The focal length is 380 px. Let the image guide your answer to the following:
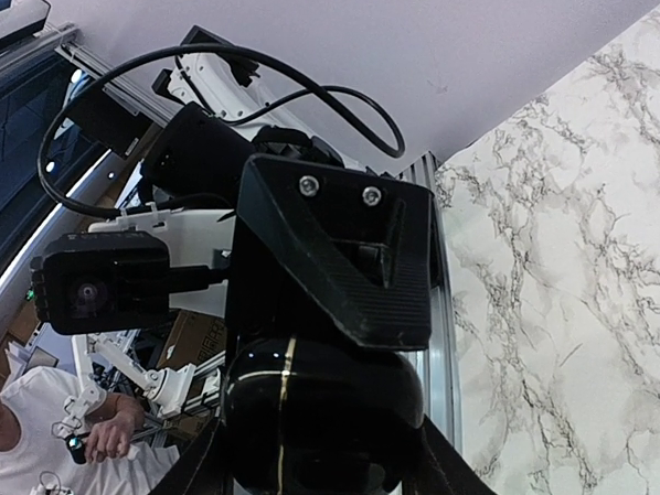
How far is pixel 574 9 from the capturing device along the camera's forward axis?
45.4 cm

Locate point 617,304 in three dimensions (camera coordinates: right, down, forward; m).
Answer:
(0.256, 0.052, 0.270)

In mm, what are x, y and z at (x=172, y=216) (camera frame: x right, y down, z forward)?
(-66, -13, 150)

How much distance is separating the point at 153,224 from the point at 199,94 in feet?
0.864

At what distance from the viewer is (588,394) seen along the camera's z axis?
0.250 m

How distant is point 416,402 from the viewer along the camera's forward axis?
0.247 ft

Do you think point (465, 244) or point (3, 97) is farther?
point (3, 97)

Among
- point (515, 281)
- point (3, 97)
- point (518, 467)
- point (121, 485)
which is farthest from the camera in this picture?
point (3, 97)

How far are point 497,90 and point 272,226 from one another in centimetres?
63.3

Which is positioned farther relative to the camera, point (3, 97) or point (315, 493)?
point (3, 97)

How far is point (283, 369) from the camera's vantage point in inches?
2.74

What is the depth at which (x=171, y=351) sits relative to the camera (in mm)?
2458

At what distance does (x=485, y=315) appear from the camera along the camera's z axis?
39.3 cm

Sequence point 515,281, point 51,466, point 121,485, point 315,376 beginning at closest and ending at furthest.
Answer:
point 315,376 → point 515,281 → point 51,466 → point 121,485

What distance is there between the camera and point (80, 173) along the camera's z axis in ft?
13.911

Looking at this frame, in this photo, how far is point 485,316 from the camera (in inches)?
15.43

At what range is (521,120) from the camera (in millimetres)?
517

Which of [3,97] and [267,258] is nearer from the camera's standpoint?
[267,258]

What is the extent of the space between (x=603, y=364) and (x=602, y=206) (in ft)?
0.565

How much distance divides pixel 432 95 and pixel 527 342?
45.9 centimetres

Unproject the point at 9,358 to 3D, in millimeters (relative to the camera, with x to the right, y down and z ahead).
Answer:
(-3053, 1091, 2626)

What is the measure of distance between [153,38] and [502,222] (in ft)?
2.174

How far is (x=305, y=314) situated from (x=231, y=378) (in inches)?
3.05
